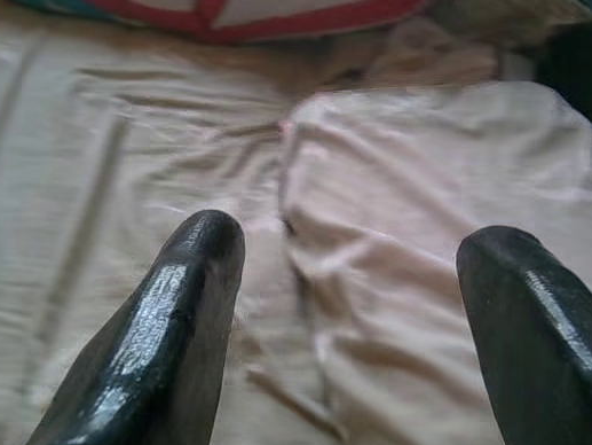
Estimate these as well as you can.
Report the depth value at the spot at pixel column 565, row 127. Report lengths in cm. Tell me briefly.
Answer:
The depth is 51.3 cm.
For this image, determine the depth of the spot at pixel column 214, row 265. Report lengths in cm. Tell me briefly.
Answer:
8.0 cm, roughly.
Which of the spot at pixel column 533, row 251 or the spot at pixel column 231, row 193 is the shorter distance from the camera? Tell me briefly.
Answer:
The spot at pixel column 533, row 251 is in front.
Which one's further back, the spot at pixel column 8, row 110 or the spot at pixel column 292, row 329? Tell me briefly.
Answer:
The more distant is the spot at pixel column 8, row 110.
